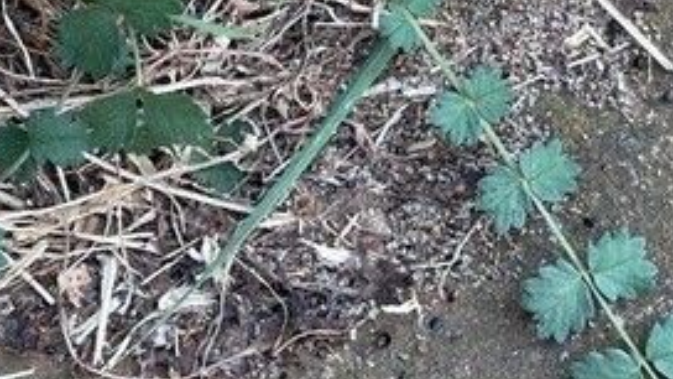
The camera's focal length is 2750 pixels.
Where along the depth axis is the green serrated leaf @ (38, 142), counting from the camera? Tell me briefly.

Around 44.2 cm.

How far away from the viewer does the small green leaflet @ (147, 122) sit? Tell me briefly.

The depth is 43.7 cm.

Depth of the spot at pixel (16, 276) from the viewer? Tell me briefly.

About 44.4 cm from the camera.

Looking at this photo, what's the depth of the spot at pixel (590, 157)? Tell me briefly.

I'd say 44.9 cm.

Find the depth of the spot at pixel (525, 8). Tell me briefly.

The spot at pixel (525, 8) sits about 46.3 cm away.

From where this photo was taken, how far away is the spot at pixel (639, 182)? Tell me briefly.

I'd estimate 44.6 cm.

